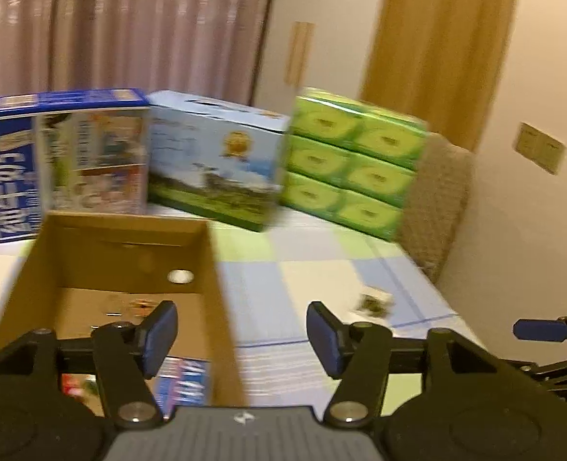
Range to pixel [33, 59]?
The camera is 109.6 centimetres from pixel [33, 59].
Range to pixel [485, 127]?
The camera is 99.9 centimetres from pixel [485, 127].
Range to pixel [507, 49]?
The camera is 86.7 centimetres from pixel [507, 49].
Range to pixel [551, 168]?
The camera is 79.1 centimetres from pixel [551, 168].
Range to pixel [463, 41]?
The camera is 80.7 centimetres from pixel [463, 41].
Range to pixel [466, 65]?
The camera is 85.4 centimetres from pixel [466, 65].
